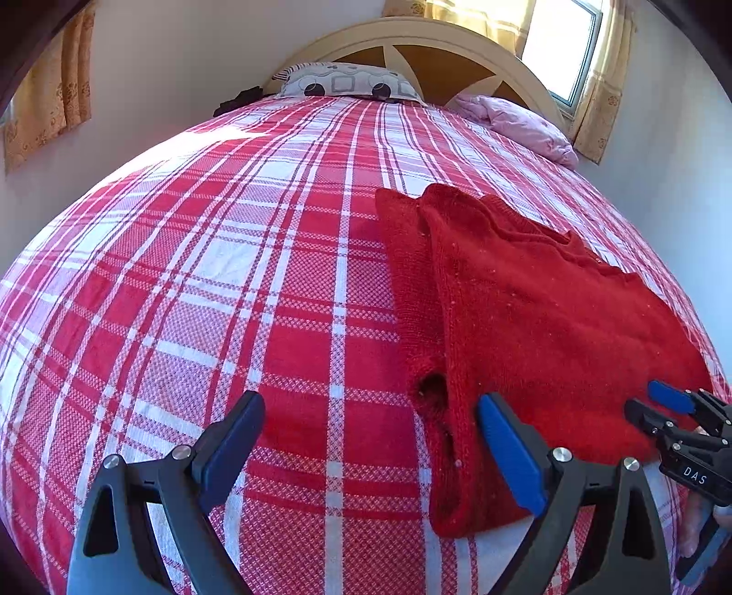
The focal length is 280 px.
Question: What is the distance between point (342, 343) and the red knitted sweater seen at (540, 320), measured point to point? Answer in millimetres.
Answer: 116 millimeters or so.

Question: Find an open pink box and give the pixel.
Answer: I'd need a view that shows the open pink box, and this one doesn't.

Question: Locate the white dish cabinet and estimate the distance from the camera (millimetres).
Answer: I don't see a white dish cabinet.

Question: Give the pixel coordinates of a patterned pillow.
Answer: (347, 82)

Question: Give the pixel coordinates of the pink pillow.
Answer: (522, 123)

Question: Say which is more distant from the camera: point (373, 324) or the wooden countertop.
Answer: I can't spot any wooden countertop.

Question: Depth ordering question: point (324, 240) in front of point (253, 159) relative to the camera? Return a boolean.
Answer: True

